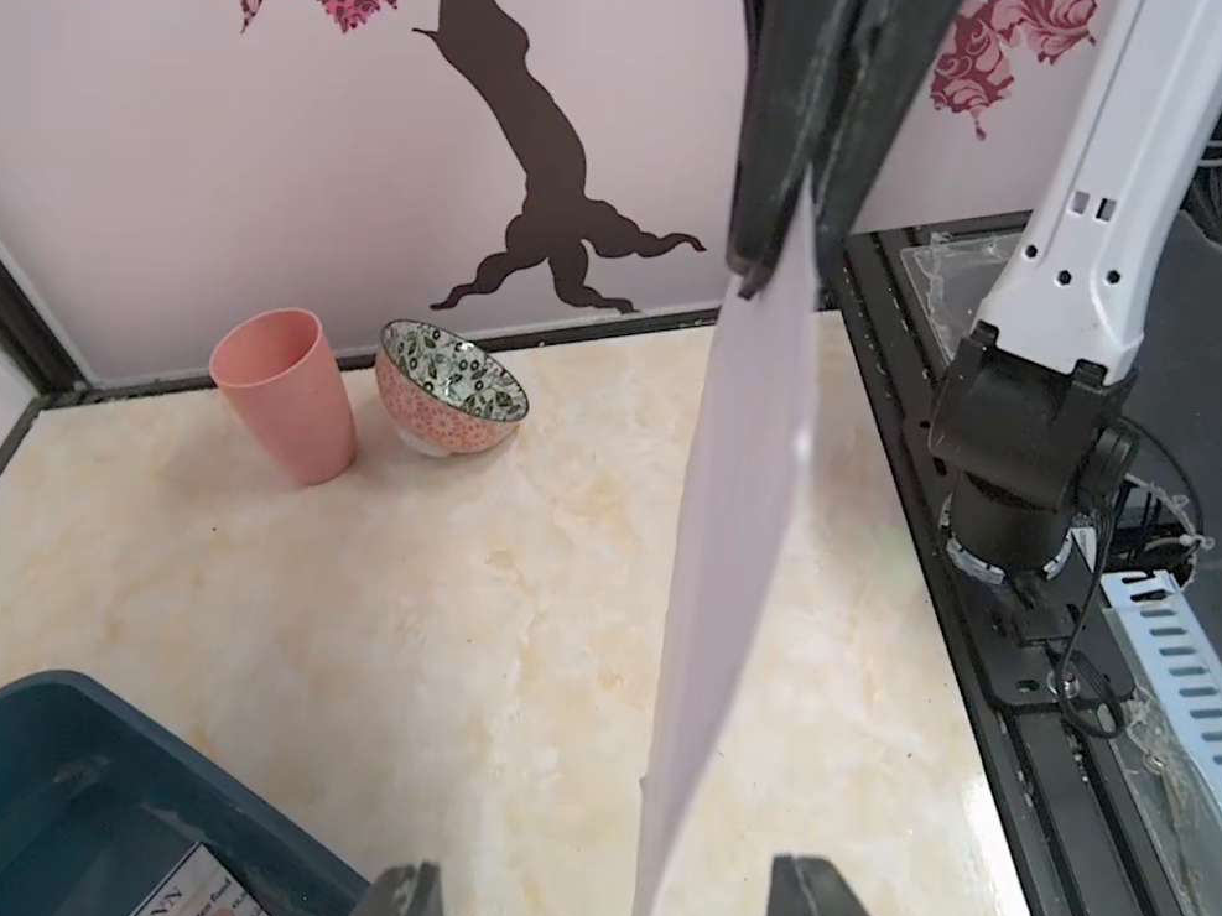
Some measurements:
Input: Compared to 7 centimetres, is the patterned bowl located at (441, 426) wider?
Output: Yes
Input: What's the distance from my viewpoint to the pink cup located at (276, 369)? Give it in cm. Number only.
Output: 61.7
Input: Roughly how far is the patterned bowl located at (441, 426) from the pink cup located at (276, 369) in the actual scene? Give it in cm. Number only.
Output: 13.8
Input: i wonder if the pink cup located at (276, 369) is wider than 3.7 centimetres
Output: Yes
